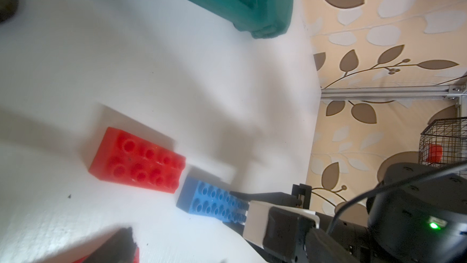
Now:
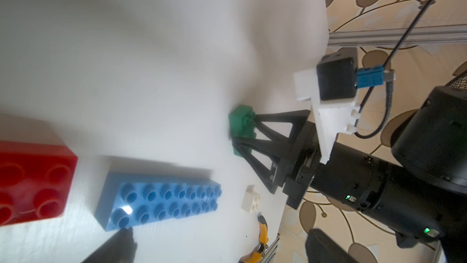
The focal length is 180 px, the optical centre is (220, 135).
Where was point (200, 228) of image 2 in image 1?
[229, 243]
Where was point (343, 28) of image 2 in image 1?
[332, 85]
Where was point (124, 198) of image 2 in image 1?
[200, 192]
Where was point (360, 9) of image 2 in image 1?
[344, 72]
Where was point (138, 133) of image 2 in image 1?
[203, 152]
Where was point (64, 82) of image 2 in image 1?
[178, 117]
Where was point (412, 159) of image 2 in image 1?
moved
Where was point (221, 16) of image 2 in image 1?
[251, 81]
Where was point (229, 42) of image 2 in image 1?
[254, 96]
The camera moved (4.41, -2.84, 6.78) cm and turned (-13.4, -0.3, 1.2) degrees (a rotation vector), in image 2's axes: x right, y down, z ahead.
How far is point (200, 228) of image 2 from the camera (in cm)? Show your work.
Same point in image 1: (229, 243)
Lens distortion: small, but non-square pixels can throw off triangulation
Depth by eye ≈ 23.8 cm
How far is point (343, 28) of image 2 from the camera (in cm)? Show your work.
Same point in image 1: (332, 85)
Lens distortion: small, but non-square pixels can throw off triangulation
Depth by eye ≈ 59.8 cm
